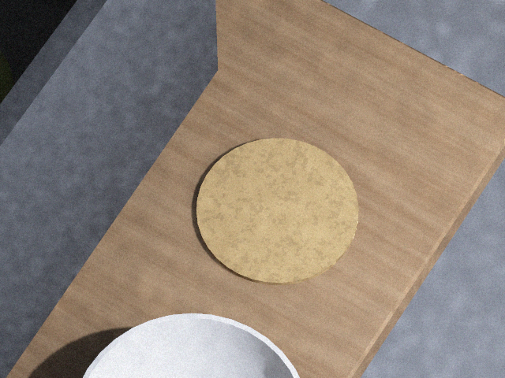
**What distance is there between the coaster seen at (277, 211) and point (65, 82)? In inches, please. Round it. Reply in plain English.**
The segment joining the coaster seen at (277, 211) and point (65, 82) has a length of 9 inches.

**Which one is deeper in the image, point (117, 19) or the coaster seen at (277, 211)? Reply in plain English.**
Checking the coaster seen at (277, 211) against point (117, 19), the farther from the camera turns out to be the coaster seen at (277, 211).

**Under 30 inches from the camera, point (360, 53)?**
No.

